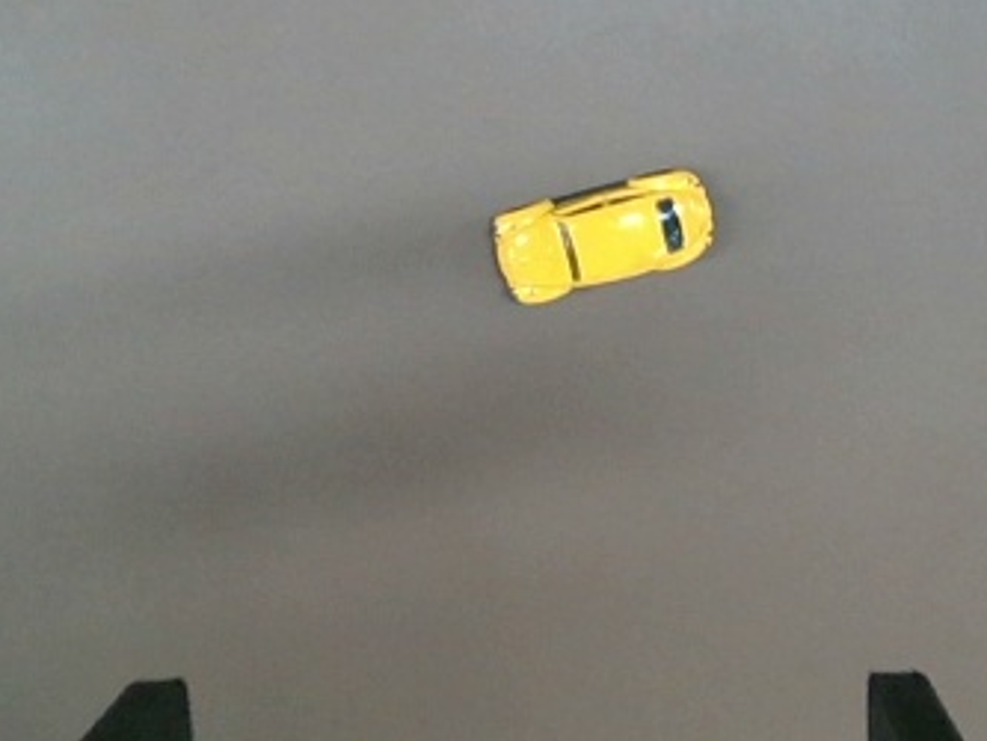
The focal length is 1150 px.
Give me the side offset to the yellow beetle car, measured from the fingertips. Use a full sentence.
The sideways correction needed to align the end effector with the yellow beetle car is 0.026 m to the right.

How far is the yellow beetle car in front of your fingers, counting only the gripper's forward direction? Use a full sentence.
The forward distance from the fingertips along the gripper's axis to the yellow beetle car is 0.393 m.

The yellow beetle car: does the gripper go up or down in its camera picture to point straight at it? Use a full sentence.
From the wrist cam's viewpoint, getting the tool on the yellow beetle car means going up.

